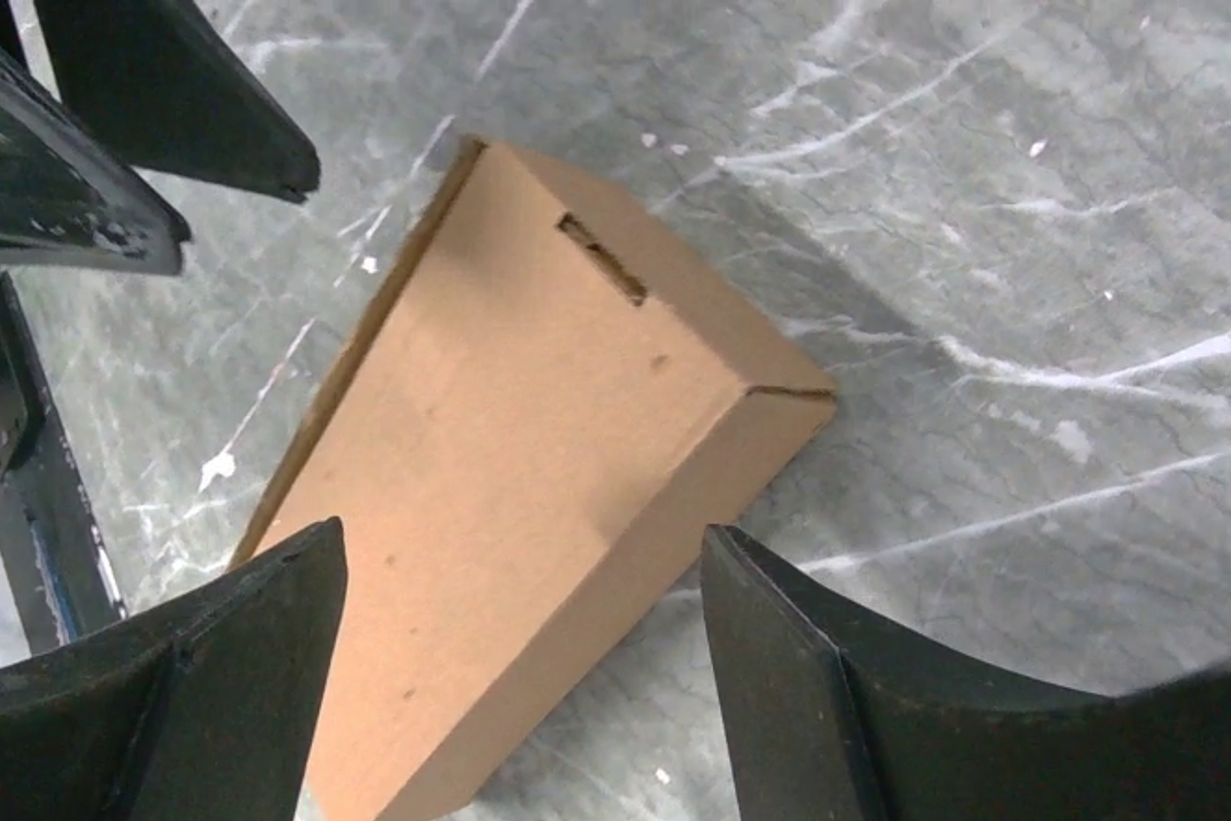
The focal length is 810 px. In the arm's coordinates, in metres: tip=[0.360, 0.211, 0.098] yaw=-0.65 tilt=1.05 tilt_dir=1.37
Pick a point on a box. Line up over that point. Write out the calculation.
Box: pixel (570, 400)
Going straight down, the gripper lands at: (615, 532)
Gap right in the image ≈ -0.010 m
Gap up in the image ≈ 0.029 m
Image right, in the arm's axes = (cos(yaw), sin(yaw)) = (cos(-0.65), sin(-0.65)) = (0.796, -0.605)
Image up, in the arm's axes = (-sin(yaw), cos(yaw)) = (0.605, 0.796)
Move = gap right × image right + gap up × image up = -0.010 × (0.796, -0.605) + 0.029 × (0.605, 0.796) = (0.010, 0.029) m
New position = tip + move = (0.360, 0.211) + (0.010, 0.029) = (0.370, 0.240) m
Distance to move = √(0.010² + 0.029²) = 0.031 m
Lined up already (within 0.02 m)? 0.031 ≥ 0.02, so no
